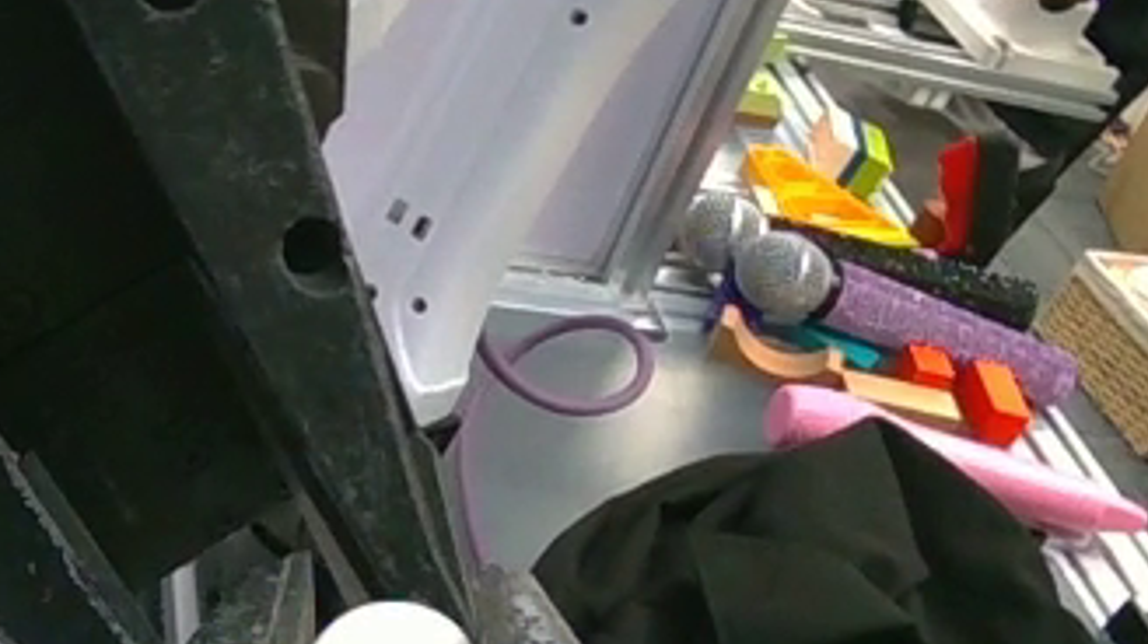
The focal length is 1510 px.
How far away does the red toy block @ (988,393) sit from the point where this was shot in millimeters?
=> 914 millimetres
